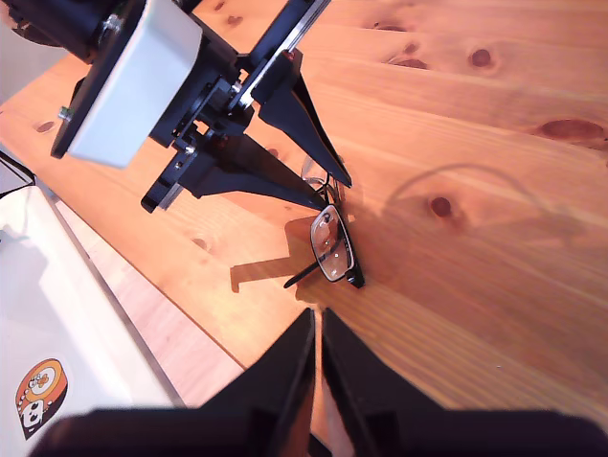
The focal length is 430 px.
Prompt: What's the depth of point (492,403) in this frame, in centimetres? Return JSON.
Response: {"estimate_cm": 19.8}

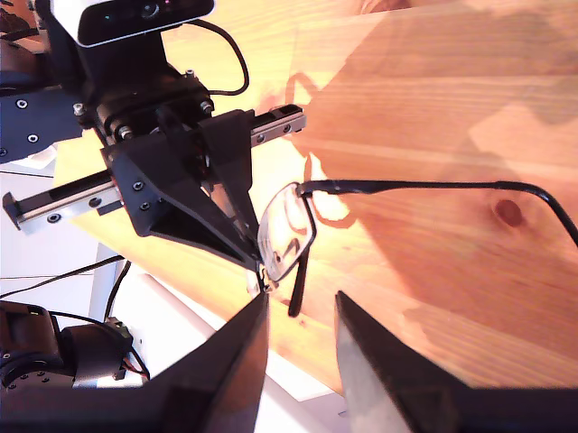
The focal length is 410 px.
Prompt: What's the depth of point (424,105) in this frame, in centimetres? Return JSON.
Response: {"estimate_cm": 26.8}

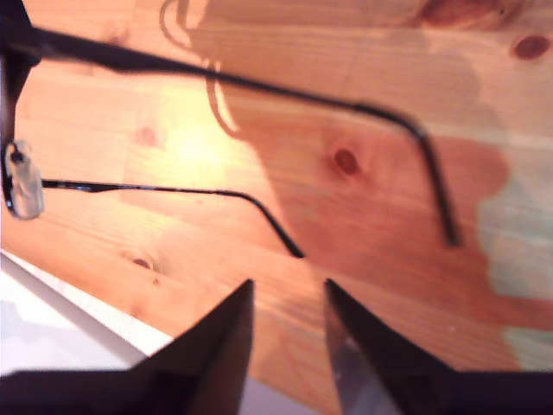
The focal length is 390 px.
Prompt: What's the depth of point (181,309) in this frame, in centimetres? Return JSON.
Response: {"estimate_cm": 28.8}

